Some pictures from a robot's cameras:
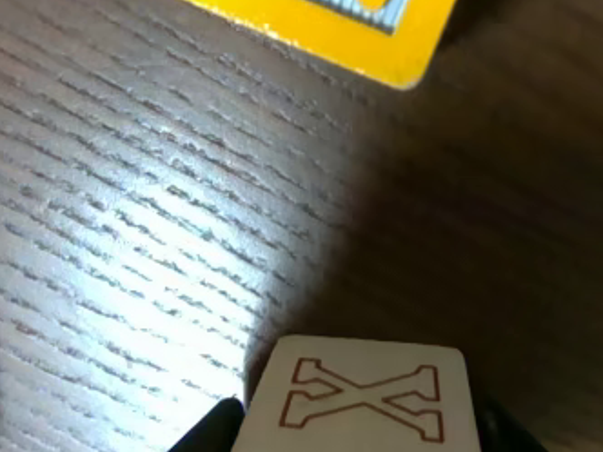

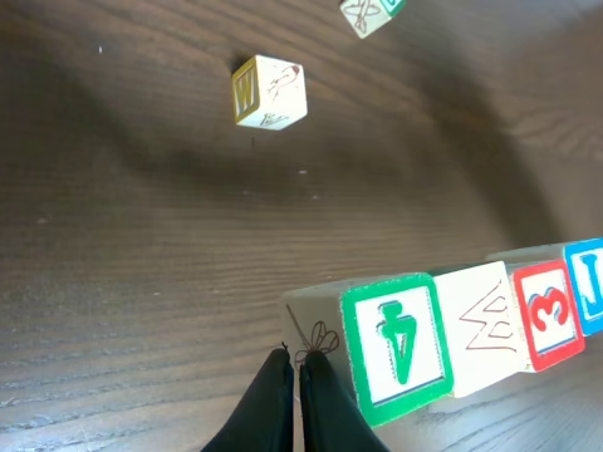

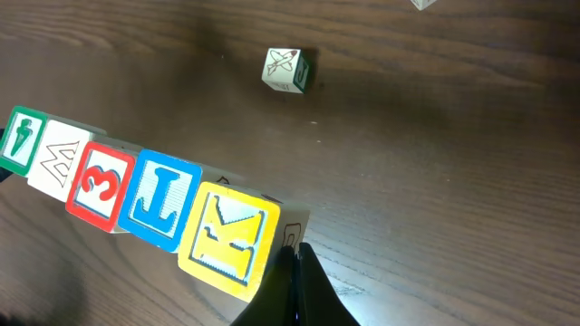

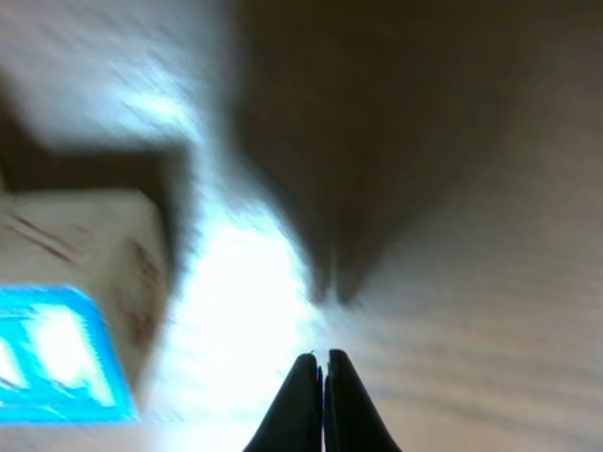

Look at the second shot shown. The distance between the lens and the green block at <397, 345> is 9 centimetres.
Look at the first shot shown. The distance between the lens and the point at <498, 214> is 8 centimetres.
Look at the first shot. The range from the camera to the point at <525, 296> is 9 centimetres.
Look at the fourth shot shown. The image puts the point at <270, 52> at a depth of 8 centimetres.
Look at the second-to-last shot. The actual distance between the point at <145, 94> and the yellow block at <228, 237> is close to 31 centimetres.
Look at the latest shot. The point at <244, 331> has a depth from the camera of 11 centimetres.
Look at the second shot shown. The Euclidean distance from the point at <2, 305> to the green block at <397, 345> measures 16 centimetres.
